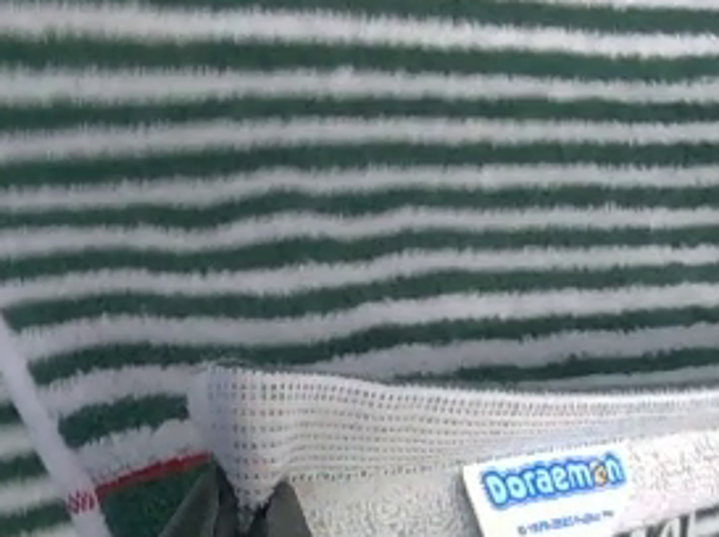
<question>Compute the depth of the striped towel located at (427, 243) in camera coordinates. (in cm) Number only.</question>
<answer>32.5</answer>
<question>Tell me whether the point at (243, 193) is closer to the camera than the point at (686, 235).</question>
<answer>yes</answer>
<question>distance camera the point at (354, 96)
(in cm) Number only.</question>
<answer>31.8</answer>
